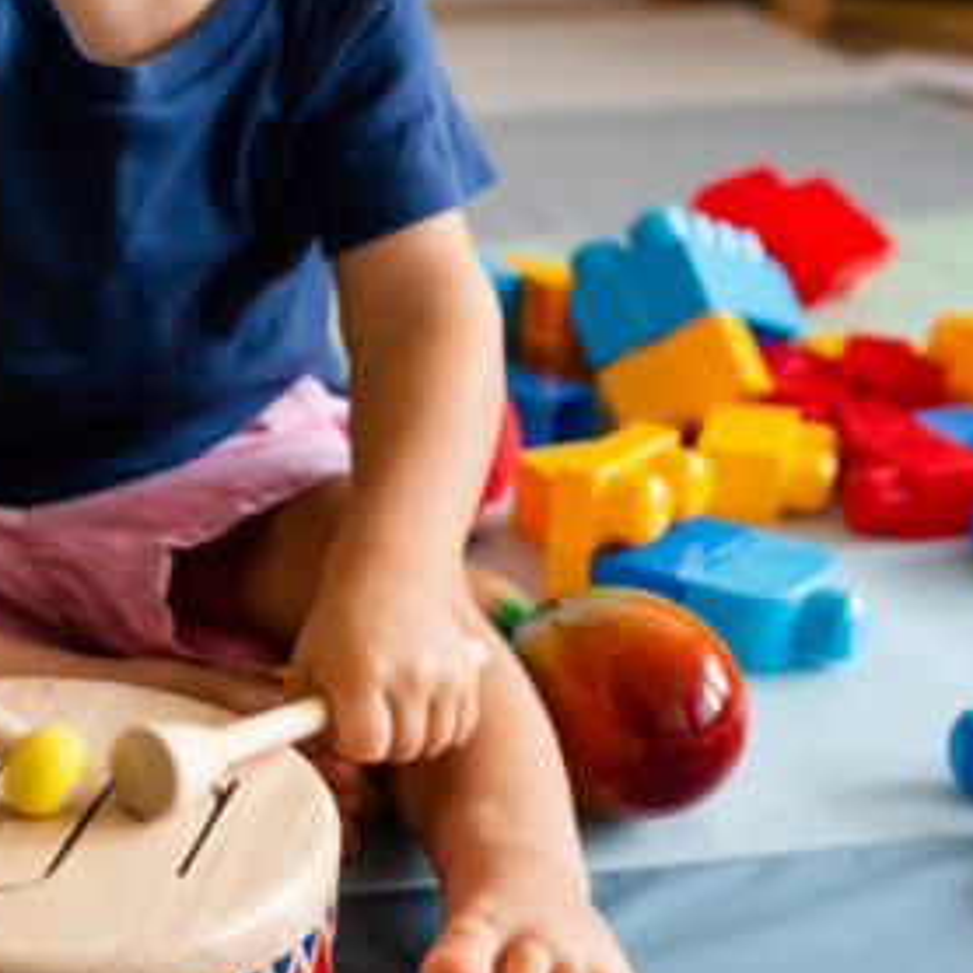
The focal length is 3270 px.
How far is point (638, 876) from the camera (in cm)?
99.7
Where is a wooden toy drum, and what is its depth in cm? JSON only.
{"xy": [26, 967], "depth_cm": 80.4}
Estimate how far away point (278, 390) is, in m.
1.114
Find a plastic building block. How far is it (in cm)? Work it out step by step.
Position in the image: (750, 589)
Endpoints: (603, 551), (866, 635)
Apparent size = √((866 - 603)² + (635 - 551)²) = 276 px
True size ≈ 9.6 cm
Distance from the camera = focal length × true size / apparent size = 3270 × 9.6 / 276 = 113.7 cm
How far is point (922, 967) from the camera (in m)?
0.953
